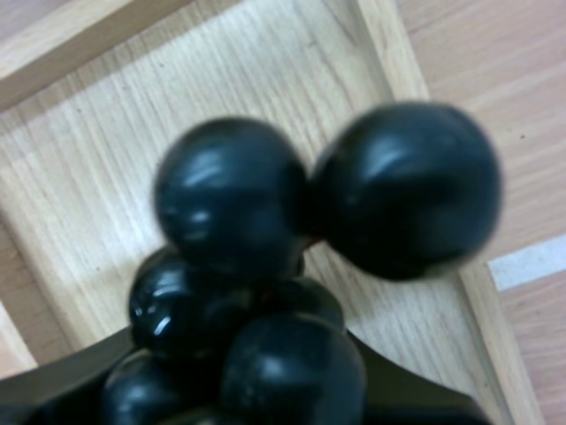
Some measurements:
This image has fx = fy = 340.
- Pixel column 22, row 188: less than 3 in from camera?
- no
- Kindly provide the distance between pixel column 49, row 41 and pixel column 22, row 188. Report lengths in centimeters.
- ~5.7 cm
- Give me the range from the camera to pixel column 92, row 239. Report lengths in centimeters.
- ~12.6 cm
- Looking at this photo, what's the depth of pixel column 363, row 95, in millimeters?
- ~101 mm
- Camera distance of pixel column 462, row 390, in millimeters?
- ~115 mm
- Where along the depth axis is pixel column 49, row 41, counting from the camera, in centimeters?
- ~9.7 cm
